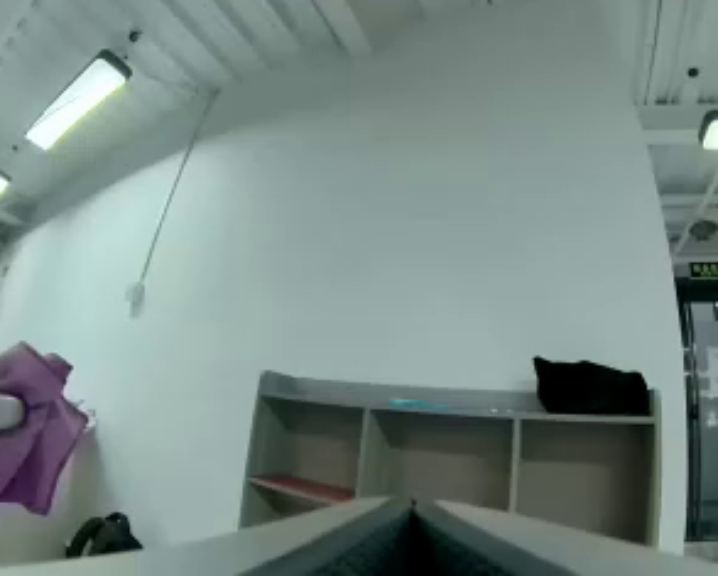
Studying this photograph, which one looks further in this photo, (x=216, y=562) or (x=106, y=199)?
(x=106, y=199)

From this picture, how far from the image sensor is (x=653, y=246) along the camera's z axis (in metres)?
0.70

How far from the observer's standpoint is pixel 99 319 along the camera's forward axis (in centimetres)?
174.5

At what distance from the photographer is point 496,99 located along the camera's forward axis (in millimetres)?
1079

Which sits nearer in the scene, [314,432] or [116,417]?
[314,432]

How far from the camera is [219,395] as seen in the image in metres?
1.15

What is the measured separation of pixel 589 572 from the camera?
2.07 inches

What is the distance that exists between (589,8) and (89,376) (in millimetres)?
2704

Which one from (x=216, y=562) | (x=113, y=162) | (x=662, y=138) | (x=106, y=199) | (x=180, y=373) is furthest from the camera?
(x=113, y=162)

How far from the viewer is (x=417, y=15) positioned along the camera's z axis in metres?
1.46

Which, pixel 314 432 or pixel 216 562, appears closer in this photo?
pixel 216 562

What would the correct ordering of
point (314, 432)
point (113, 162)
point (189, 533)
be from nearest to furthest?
point (314, 432) < point (189, 533) < point (113, 162)

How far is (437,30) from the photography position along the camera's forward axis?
1365mm

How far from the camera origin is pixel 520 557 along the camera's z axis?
0.208 feet

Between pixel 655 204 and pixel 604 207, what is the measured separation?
13.2 cm

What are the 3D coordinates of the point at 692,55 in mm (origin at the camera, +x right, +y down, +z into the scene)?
(1483, -1130, 1147)

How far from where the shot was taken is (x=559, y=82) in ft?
3.27

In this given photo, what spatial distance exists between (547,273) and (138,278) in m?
1.73

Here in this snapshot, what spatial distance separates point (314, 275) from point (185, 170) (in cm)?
118.5

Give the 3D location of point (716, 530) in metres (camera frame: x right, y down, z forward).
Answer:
(2.819, 1.944, 1.762)

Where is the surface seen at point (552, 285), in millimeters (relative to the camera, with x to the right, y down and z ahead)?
(451, -10, 790)

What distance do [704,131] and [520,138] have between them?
99.1 centimetres

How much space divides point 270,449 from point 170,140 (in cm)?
199.7
